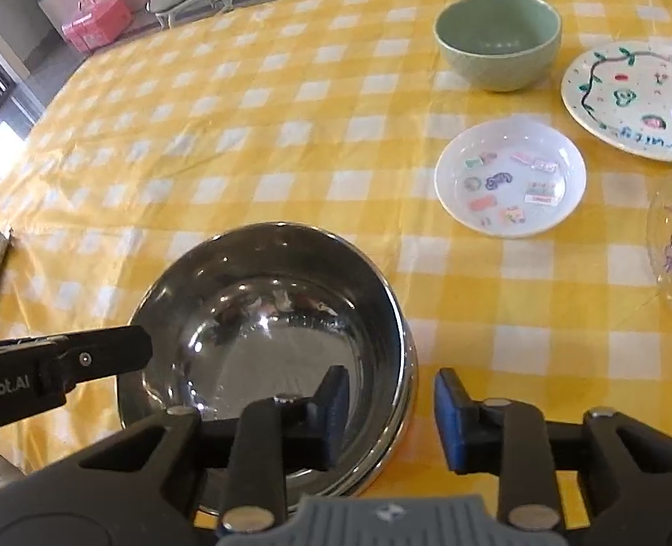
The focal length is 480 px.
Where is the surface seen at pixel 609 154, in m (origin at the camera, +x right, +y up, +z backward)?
(0.185, 0.081, -0.288)

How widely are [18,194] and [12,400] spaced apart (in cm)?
57.4

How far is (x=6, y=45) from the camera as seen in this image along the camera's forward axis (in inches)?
79.55

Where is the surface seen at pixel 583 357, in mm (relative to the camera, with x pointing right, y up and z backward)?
(131, -46, -234)

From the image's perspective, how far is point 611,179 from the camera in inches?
10.96

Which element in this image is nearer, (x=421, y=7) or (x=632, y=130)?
(x=632, y=130)

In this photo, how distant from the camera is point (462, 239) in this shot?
0.295 metres

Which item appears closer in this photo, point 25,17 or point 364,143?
point 364,143

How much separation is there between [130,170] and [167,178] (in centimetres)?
6.8

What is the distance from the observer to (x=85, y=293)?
1.294ft

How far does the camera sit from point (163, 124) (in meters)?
0.484

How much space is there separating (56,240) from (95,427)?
230mm

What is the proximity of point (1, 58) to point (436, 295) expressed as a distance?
288.1 cm

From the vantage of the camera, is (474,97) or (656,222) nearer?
(656,222)

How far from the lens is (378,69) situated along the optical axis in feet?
1.341

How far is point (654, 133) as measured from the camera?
0.273 meters

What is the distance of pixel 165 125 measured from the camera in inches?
18.96

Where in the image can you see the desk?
[270,150]
